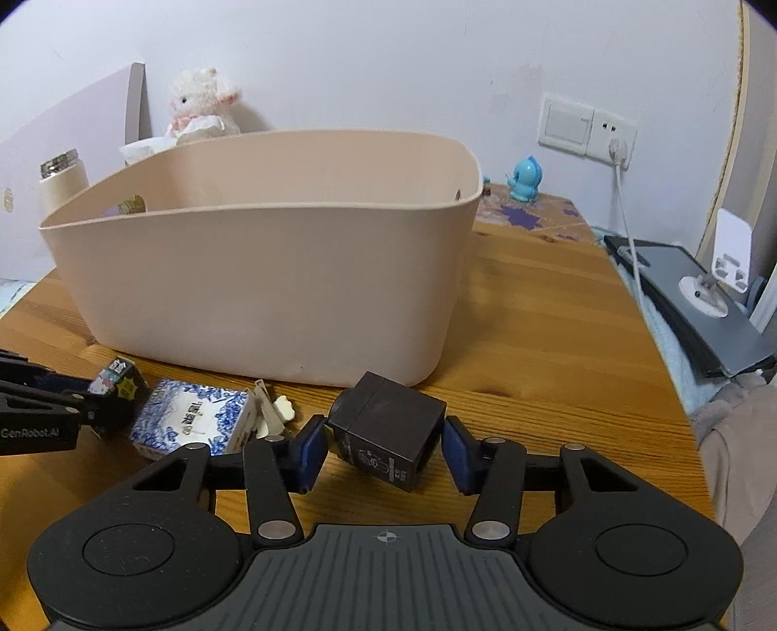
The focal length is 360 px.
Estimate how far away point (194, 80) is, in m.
0.43
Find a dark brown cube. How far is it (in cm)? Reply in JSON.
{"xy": [389, 430], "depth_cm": 12.6}
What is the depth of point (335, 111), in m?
0.53
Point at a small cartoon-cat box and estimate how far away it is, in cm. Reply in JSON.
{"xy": [117, 381], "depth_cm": 17.6}
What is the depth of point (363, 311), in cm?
16.3
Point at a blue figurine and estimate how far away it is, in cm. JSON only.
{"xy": [525, 180], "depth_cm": 47.9}
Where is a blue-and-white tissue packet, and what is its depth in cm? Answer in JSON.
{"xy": [194, 418], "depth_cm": 16.8}
